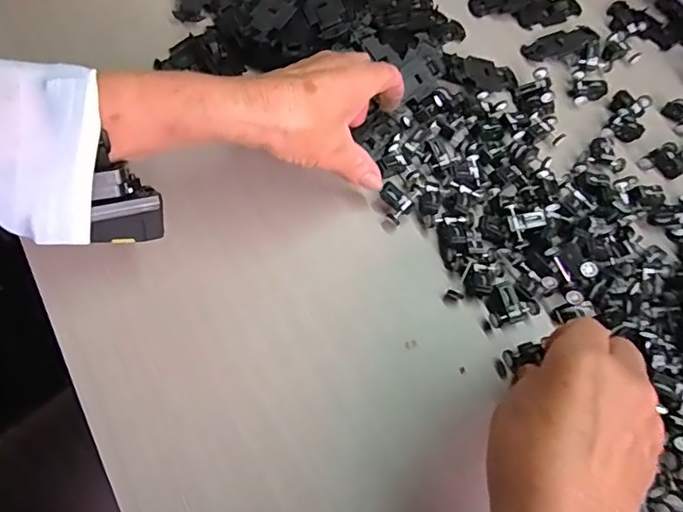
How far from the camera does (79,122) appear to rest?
255 millimetres

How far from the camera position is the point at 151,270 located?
329mm

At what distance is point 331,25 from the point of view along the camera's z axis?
41.3 cm

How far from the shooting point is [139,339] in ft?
1.053

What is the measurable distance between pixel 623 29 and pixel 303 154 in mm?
347

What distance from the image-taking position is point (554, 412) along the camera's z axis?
0.249m

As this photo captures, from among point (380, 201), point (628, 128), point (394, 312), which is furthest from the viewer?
point (628, 128)

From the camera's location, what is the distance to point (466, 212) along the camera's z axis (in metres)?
0.377

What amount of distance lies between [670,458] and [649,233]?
15.8 centimetres

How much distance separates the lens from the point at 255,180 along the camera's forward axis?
0.364 meters

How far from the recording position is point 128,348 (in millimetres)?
318

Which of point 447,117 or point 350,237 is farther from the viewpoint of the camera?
point 447,117

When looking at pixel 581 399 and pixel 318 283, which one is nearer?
pixel 581 399

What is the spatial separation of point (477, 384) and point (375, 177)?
14.7 cm

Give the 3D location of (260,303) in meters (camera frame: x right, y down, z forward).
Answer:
(-0.053, 0.031, 0.340)

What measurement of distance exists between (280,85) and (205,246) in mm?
115

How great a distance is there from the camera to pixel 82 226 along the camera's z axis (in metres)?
0.273

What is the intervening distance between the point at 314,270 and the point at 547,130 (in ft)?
0.717

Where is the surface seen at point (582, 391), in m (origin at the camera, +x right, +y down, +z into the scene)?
(0.107, 0.060, 0.251)

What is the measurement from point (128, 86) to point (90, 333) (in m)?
0.149

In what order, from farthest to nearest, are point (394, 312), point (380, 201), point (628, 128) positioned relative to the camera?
point (628, 128), point (380, 201), point (394, 312)

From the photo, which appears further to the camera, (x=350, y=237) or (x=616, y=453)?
(x=350, y=237)

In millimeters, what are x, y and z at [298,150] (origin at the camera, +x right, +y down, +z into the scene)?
(-26, -62, 308)
